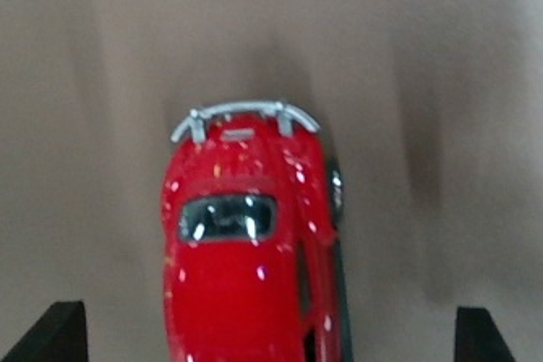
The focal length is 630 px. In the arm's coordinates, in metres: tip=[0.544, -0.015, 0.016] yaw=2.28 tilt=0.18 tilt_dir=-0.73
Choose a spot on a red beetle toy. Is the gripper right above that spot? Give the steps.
Red beetle toy: pixel (255, 304)
Spot straight below the gripper: (277, 322)
Offset right in the picture ≈ -0.001 m
Offset up in the picture ≈ 0.014 m
Picture right, in the arm's axes = (cos(yaw), sin(yaw)) = (cos(2.28), sin(2.28)) = (-0.651, 0.759)
Picture up, in the arm's axes = (-sin(yaw), cos(yaw)) = (-0.759, -0.651)
Move = offset right * picture right + offset up * picture up = -0.001 * (-0.651, 0.759) + 0.014 * (-0.759, -0.651) = (-0.010, -0.010) m
Goal = tip + move = (0.544, -0.015) + (-0.010, -0.010) = (0.534, -0.025) m
Distance to move = sqrt((-0.010)^2 + (-0.010)^2) = 0.014 m
Lined up (within 0.02 m)? 0.014 < 0.02, so yes
